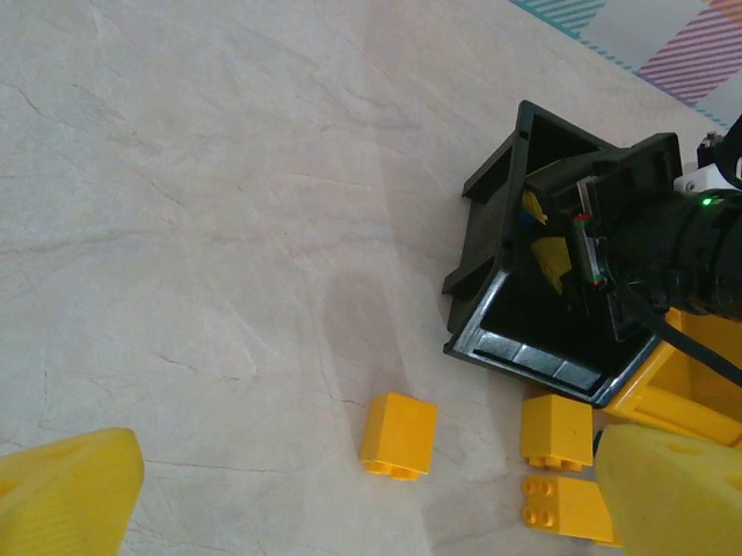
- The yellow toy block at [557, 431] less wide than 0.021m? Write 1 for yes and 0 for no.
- 0
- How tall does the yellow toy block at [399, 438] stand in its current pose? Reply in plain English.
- I'd say 0.032m.
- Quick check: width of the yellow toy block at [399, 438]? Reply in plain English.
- That'd be about 0.038m.
